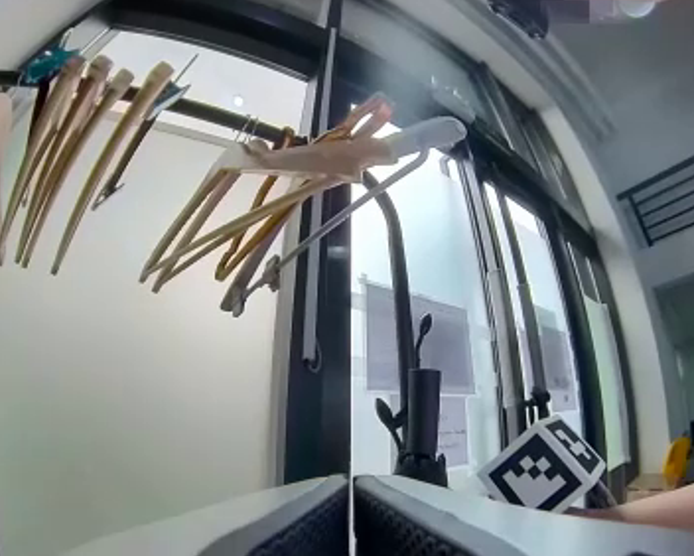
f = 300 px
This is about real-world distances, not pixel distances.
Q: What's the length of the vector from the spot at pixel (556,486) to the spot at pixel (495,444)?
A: Approximately 0.872 metres
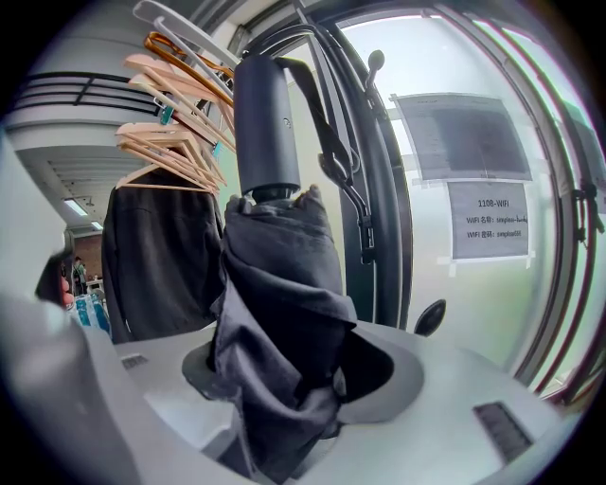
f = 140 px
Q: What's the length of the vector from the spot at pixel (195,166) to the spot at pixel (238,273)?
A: Approximately 0.563 metres
